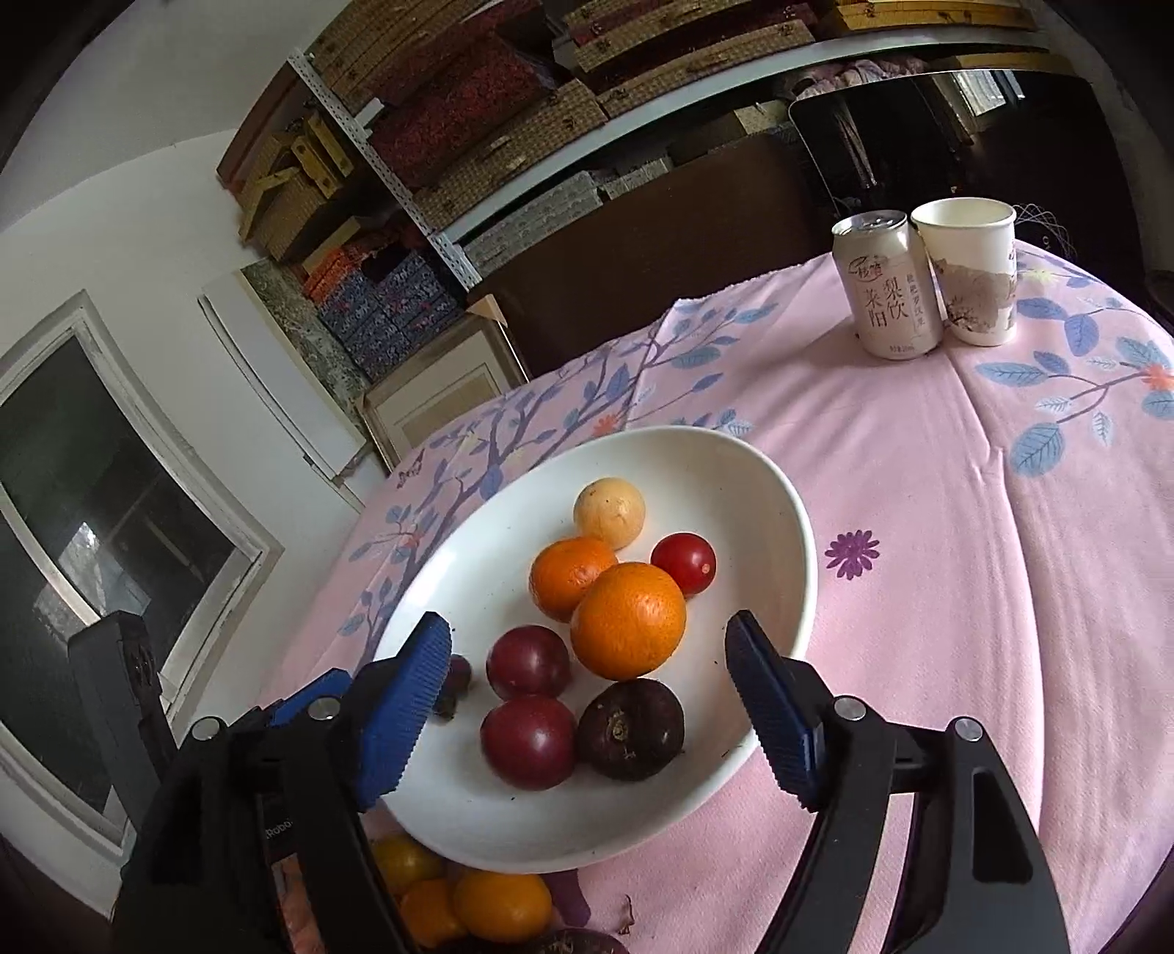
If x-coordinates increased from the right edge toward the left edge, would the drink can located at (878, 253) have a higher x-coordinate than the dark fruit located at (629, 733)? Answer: No
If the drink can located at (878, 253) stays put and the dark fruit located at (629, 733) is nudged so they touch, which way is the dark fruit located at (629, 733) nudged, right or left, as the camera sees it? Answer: Right
